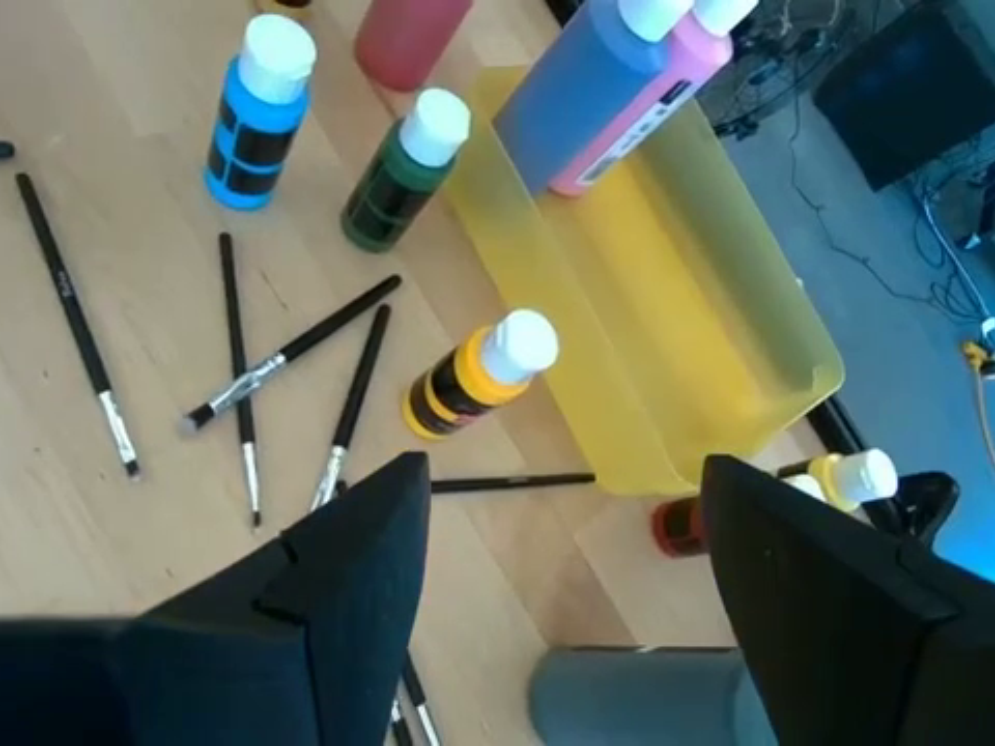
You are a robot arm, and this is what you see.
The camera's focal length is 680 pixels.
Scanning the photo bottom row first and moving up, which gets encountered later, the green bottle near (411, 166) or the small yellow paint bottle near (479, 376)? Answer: The green bottle
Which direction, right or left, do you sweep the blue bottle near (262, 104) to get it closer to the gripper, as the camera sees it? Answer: Right
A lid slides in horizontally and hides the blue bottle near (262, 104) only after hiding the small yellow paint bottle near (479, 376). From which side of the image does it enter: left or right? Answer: Right
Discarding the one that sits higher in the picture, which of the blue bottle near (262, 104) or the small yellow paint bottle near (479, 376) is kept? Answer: The small yellow paint bottle
